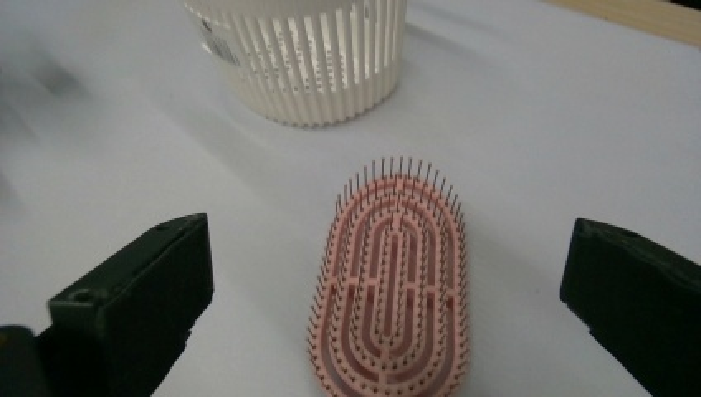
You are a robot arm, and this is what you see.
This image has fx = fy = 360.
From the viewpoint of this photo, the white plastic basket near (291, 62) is 7.9 inches away.
